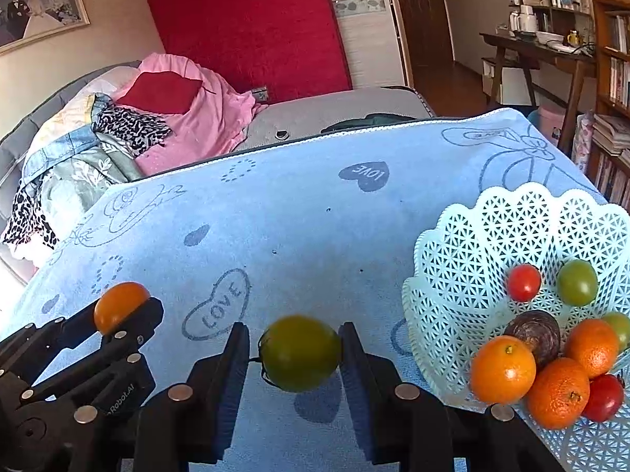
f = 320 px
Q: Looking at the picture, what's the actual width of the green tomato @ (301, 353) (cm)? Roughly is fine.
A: 3
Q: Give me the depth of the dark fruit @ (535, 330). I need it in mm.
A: 140
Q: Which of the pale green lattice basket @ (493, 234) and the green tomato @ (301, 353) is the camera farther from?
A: pale green lattice basket
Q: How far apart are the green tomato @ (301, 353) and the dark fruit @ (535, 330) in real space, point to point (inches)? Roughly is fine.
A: 5
